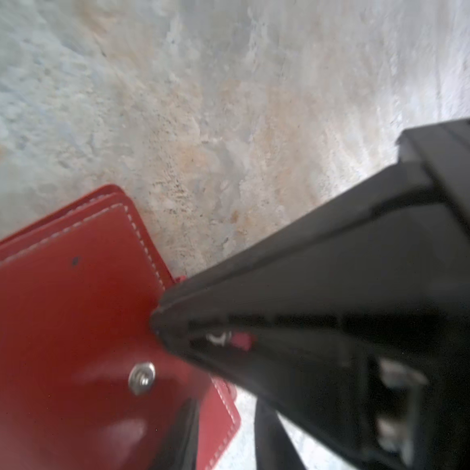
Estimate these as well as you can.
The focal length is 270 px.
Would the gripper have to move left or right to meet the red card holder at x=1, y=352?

left

